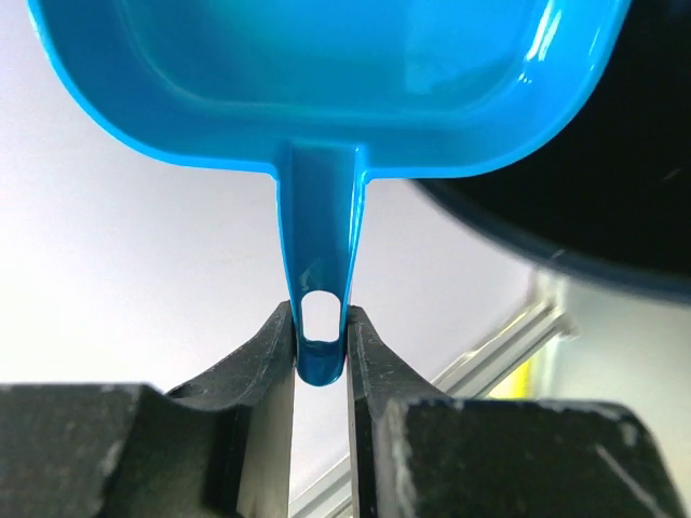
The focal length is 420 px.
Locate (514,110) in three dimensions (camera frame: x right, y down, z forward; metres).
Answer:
(0.045, -0.040, 0.112)

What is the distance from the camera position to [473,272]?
16.03 inches

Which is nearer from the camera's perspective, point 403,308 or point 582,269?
point 582,269

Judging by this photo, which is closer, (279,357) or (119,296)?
(279,357)

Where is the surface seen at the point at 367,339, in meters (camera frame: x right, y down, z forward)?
(0.006, 0.020, 0.106)

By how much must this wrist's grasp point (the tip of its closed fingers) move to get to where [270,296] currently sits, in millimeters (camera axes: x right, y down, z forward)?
(-43, 5, 134)

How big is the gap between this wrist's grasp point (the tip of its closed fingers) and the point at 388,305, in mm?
210

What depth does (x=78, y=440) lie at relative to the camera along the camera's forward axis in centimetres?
3.2

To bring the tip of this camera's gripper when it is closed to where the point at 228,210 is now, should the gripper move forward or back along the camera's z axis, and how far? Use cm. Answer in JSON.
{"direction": "forward", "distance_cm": 9.0}

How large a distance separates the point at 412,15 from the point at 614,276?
88 millimetres

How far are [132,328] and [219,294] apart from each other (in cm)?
5.3

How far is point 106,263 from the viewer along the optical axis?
0.719ft

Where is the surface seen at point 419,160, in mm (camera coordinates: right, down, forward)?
(19, -25, 105)

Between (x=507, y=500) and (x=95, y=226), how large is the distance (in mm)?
226

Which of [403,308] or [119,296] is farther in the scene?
[403,308]

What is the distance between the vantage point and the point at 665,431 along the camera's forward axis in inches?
17.32

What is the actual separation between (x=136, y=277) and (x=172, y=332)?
4.6cm

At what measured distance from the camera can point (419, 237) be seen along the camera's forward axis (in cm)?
33.9

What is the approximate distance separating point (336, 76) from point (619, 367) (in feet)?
1.546

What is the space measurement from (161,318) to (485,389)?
1.114 feet

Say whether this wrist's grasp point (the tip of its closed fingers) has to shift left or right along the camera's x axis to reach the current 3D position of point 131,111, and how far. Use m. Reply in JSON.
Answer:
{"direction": "left", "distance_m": 0.046}

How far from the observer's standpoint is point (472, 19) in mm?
113

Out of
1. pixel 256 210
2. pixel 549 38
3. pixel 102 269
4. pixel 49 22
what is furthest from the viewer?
pixel 256 210

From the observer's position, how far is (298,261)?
117mm

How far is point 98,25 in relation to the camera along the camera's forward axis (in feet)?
0.327

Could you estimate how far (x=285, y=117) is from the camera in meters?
0.118

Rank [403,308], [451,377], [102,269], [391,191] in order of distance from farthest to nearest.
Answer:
[451,377]
[403,308]
[391,191]
[102,269]
